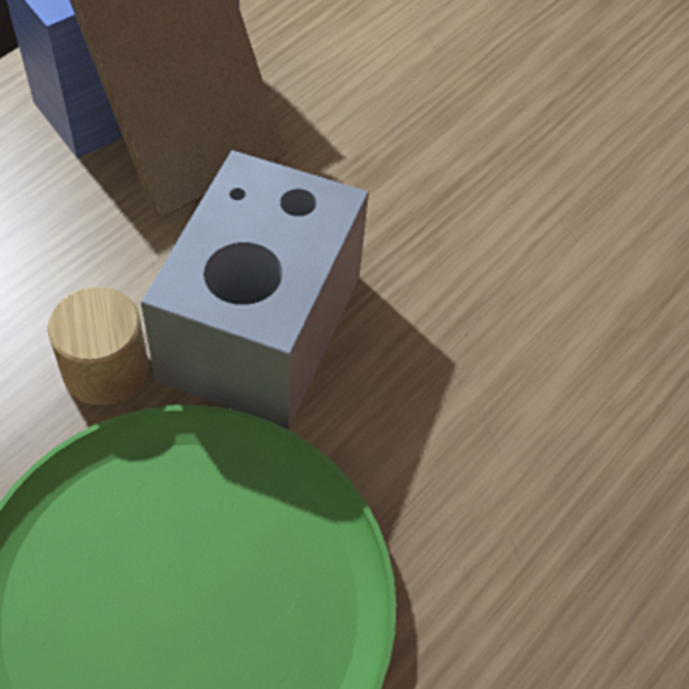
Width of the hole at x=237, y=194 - 0.007 m
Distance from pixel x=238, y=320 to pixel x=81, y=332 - 0.071 m
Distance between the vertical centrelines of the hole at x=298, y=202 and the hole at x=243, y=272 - 0.044 m
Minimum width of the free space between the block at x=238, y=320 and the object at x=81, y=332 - 0.004 m
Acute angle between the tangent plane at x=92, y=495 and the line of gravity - 90 deg
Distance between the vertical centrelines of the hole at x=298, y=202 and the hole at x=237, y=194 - 0.026 m
